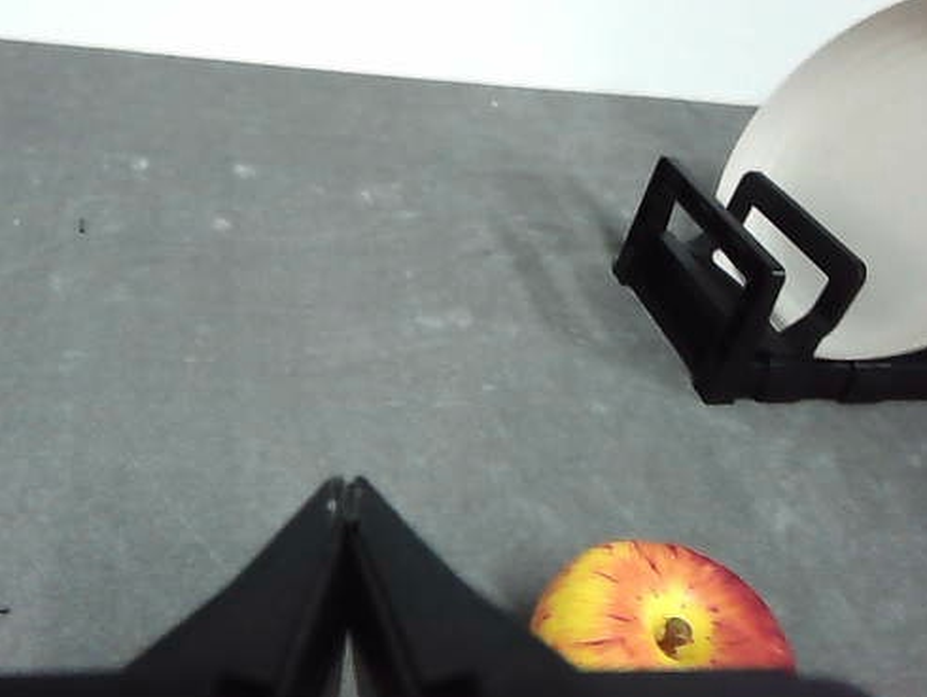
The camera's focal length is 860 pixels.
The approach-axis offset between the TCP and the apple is 88 mm.
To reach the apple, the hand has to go right.
